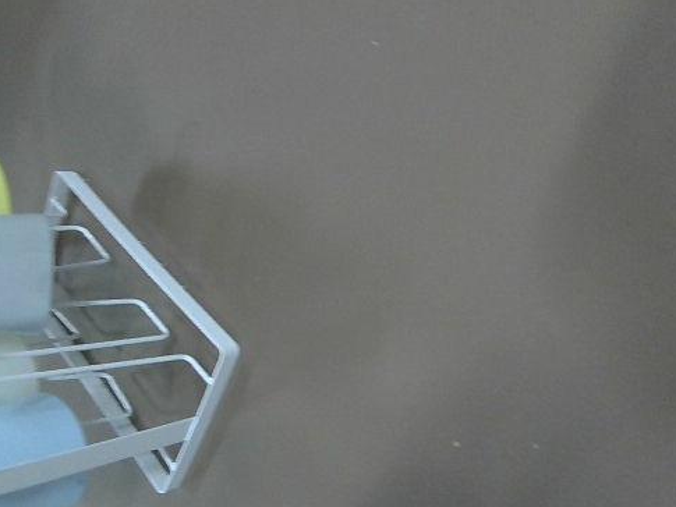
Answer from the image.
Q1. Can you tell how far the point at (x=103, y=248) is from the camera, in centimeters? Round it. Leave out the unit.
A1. 49

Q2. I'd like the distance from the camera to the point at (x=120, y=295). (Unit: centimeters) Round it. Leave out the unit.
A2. 48

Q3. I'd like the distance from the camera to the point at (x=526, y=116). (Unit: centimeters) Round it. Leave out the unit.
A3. 28

